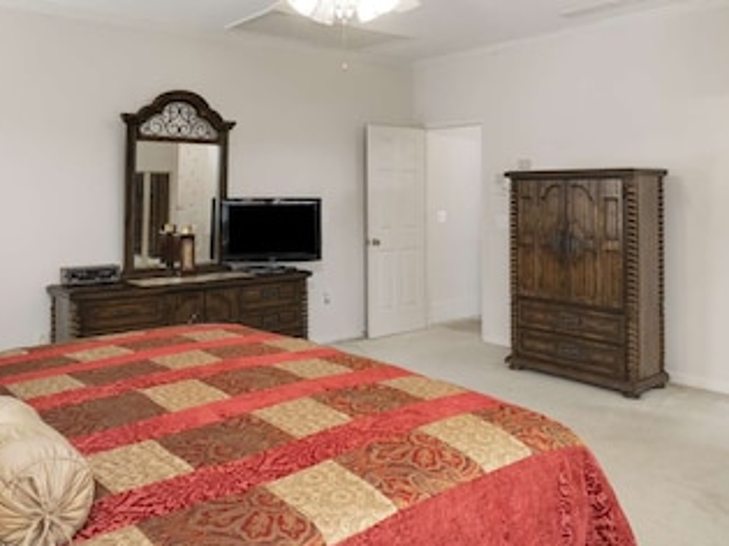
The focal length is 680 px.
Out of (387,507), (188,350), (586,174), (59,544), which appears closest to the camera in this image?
(59,544)

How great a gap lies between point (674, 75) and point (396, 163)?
249 cm

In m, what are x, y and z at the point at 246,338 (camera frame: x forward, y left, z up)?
(2.85, 0.49, -0.26)

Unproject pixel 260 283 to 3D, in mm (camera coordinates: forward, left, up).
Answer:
(5155, 794, -62)

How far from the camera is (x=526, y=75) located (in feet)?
18.3

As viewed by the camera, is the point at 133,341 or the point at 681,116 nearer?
the point at 133,341

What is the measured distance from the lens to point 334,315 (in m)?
6.13

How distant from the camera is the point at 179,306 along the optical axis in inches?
187

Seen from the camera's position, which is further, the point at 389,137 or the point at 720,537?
the point at 389,137

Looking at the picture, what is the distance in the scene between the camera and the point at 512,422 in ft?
6.33

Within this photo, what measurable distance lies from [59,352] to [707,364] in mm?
4148

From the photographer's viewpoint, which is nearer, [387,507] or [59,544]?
[59,544]

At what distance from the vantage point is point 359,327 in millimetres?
6348

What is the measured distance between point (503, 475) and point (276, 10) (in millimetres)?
3675

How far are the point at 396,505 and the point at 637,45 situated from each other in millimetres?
4439

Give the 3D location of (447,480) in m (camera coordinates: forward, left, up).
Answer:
(1.61, -0.18, -0.46)

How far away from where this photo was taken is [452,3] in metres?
4.40

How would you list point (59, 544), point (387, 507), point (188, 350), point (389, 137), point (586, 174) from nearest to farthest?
point (59, 544) → point (387, 507) → point (188, 350) → point (586, 174) → point (389, 137)

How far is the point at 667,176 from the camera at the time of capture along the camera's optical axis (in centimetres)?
487

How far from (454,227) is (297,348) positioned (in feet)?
16.0

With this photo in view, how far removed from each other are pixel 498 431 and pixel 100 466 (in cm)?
99

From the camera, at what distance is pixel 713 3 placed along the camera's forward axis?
14.5ft

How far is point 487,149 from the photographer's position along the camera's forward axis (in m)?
5.97
